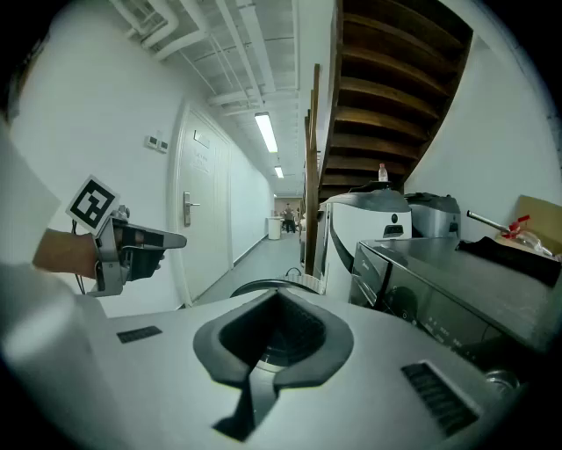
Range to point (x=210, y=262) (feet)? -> 5.0 feet
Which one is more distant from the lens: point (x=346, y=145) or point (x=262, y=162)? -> point (x=262, y=162)
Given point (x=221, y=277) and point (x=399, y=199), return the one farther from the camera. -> point (x=221, y=277)
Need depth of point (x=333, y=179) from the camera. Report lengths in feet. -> 5.3 feet
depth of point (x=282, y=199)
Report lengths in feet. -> 14.2 feet
